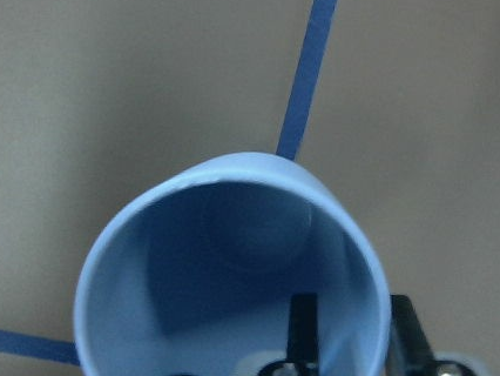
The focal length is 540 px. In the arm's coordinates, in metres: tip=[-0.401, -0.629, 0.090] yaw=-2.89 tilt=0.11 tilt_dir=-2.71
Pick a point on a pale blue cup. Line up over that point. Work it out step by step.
Pale blue cup: pixel (222, 296)
Going straight down, the gripper lands at: (335, 297)
Offset right in the picture: about -0.040 m
Offset up in the picture: about -0.012 m
Picture right, in the arm's axes = (cos(yaw), sin(yaw)) = (cos(-2.89), sin(-2.89)) = (-0.969, -0.249)
Picture up, in the arm's axes = (-sin(yaw), cos(yaw)) = (0.249, -0.969)
Move = offset right * picture right + offset up * picture up = -0.040 * (-0.969, -0.249) + (-0.012) * (0.249, -0.969) = (0.036, 0.022) m
New position = tip + move = (-0.401, -0.629) + (0.036, 0.022) = (-0.365, -0.607) m
Length of the move = sqrt(0.036^2 + 0.022^2) = 0.042 m
Lined up already (within 0.02 m)? 0.042 >= 0.02, so no
